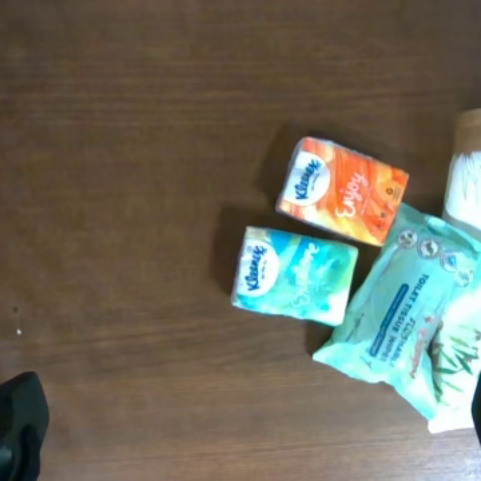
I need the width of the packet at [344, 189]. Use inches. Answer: 2.9 inches.
